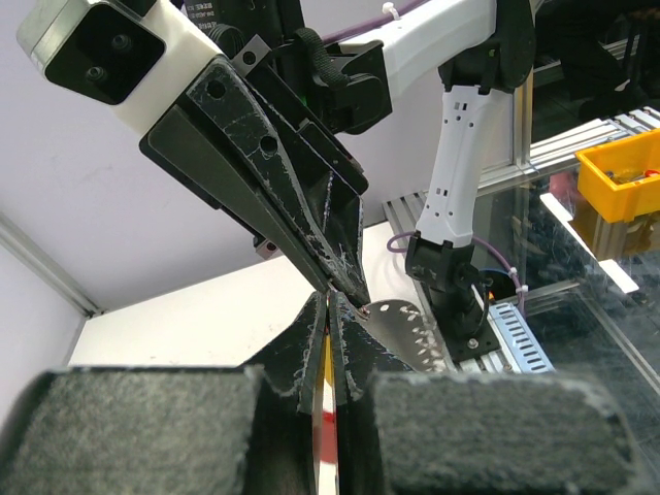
From the viewpoint of this shot, is the point at (299, 238) under 3.3 in away?
[A] Yes
[B] No
[B]
I want to know how far the point at (497, 315) is from the point at (382, 36).
[A] 32.8 in
[B] 17.0 in
[C] 63.5 in
[D] 122.9 in
[B]
what is distance between the point at (186, 94) and the point at (351, 356)
[A] 5.9 in
[B] 2.4 in
[C] 3.8 in
[A]
How far is it from the point at (299, 238) over to the point at (186, 36)?
[A] 8.3 in
[B] 4.2 in
[B]
What is the depth value of the point at (186, 94)?
[A] 7.2 in
[B] 12.3 in
[A]
what is distance of the point at (294, 32) to the camera
[A] 1.0 in
[B] 4.8 in
[C] 2.2 in
[D] 10.4 in
[D]
What's the range from the camera to the point at (497, 315)?
[A] 23.5 in
[B] 10.6 in
[C] 15.8 in
[D] 35.1 in
[A]
